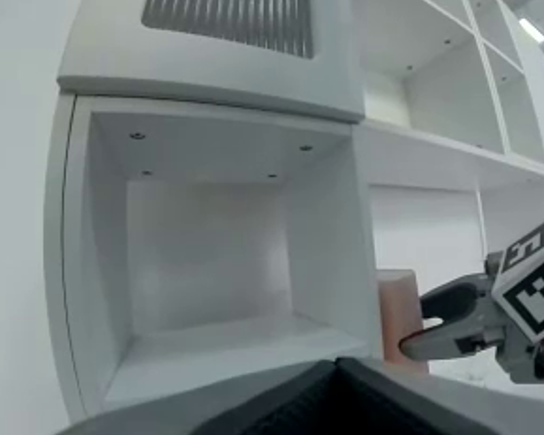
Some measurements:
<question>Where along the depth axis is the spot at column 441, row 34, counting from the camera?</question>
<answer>approx. 0.500 metres</answer>
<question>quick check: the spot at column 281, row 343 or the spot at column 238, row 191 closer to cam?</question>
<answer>the spot at column 281, row 343</answer>
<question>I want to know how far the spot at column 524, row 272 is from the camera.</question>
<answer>approx. 0.165 metres</answer>
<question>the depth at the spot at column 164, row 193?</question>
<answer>approx. 0.484 metres</answer>
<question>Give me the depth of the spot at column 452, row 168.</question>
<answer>approx. 0.492 metres</answer>
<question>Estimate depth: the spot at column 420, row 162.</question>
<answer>approx. 0.456 metres</answer>
